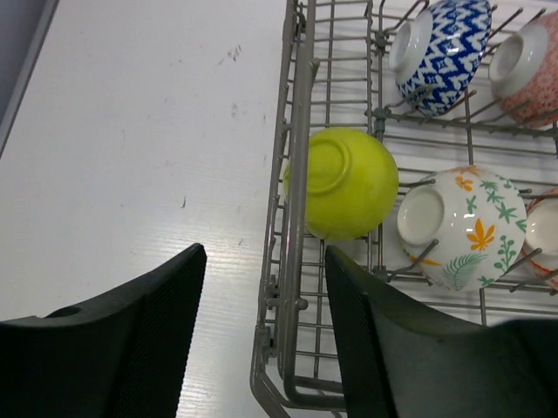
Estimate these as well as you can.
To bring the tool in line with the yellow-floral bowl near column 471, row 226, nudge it right.
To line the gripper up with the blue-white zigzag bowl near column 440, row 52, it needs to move 15.3 cm right.
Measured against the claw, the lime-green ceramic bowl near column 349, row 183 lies right.
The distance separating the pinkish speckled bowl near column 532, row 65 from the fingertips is 34.5 cm.
